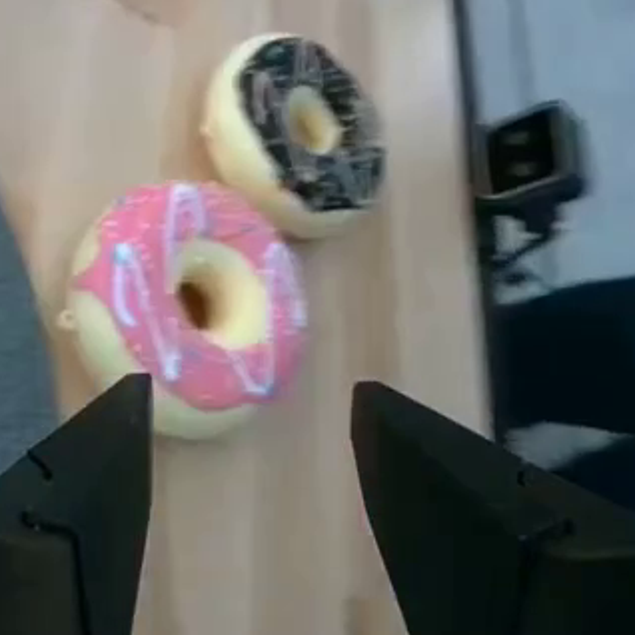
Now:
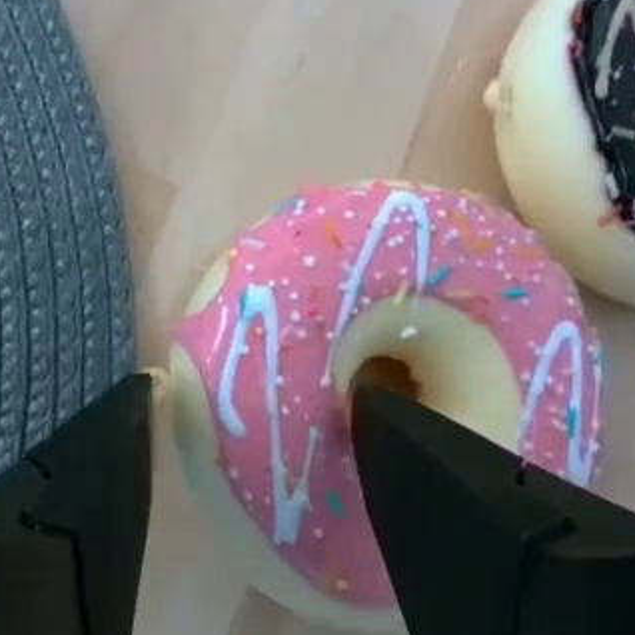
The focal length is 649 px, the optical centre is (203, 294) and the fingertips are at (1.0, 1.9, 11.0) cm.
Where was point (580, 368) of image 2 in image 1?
[285, 262]
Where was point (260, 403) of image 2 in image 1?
[139, 307]
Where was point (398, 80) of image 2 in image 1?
[146, 124]
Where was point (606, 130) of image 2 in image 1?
[268, 141]
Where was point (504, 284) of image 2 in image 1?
[240, 225]
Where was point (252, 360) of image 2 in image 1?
[129, 284]
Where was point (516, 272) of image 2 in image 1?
[244, 219]
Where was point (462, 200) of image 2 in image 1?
[210, 185]
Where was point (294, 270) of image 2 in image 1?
[137, 233]
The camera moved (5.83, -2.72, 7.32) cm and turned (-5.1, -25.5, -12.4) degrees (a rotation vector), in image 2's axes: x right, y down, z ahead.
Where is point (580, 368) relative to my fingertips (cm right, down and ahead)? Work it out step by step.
Match in image 1: (285, 262)
Lens distortion: small
Without the rotation = (285, 262) rotated by (5.1, 25.5, 12.4) degrees = (633, 250)
Shift in y = 250 − 368 = -118 px
Pixels from centre = 250 − 294 = -44 px
Depth = (focal length × move down − pixels from centre × move ahead) / shift = (649 × (-2.72) − (-44) × 7.32) / (-118) = (-1765.28 − (-322.08)) / (-118) = -1443.2 / (-118) = 12.2 cm
Right of the camera = (x − centre x) × depth / focal length = (580 − 203) × 12.2 / 649 = 7.1 cm
Down from the camera = (y − centre y) × depth / focal length = (368 − 294) × 12.2 / 649 = 1.4 cm
From the fingertips = (right, down, depth) − fingertips = (7.1, 1.4, 12.2) − (1.0, 1.9, 11.0) = (6.1, -0.5, 1.2) cm
Would closing now pinch that exact spot? no
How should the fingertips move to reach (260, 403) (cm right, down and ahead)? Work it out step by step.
Match in image 1: (139, 307)
Lens distortion: small
Without the rotation = (139, 307) rotated by (5.1, 25.5, 12.4) degrees = (441, 266)
Shift in x = 441 − 260 = 181 px
Pixels from centre = 441 − 203 = 238 px
Depth = (focal length × move right − pixels from centre × move ahead) / shift = (649 × 5.83 − 238 × 7.32) / 181 = (3783.67 − 1742.16) / 181 = 2041.51 / 181 = 11.3 cm
Right of the camera = (x − centre x) × depth / focal length = (260 − 203) × 11.3 / 649 = 1.0 cm
Down from the camera = (y − centre y) × depth / focal length = (403 − 294) × 11.3 / 649 = 1.9 cm
From the fingertips = (right, down, depth) − fingertips = (1.0, 1.9, 11.3) − (1.0, 1.9, 11.0) = (0.0, 0.0, 0.3) cm
Would closing now pinch that exact spot? yes
